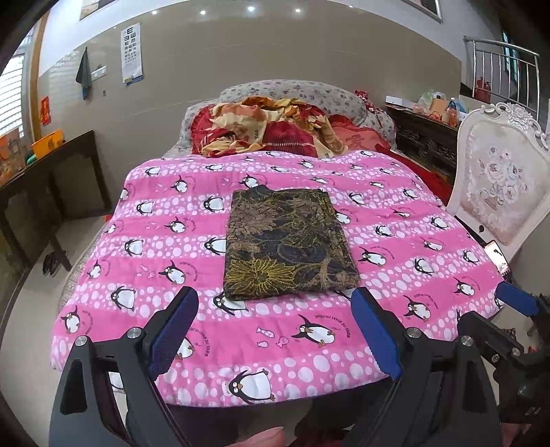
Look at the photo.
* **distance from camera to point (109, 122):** 1117 millimeters.
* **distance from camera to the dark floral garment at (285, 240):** 384 millimeters.
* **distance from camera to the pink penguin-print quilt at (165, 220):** 455 millimeters.
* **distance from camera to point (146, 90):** 1055 millimeters.
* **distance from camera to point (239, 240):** 387 millimeters.
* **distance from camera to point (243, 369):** 219 millimeters.
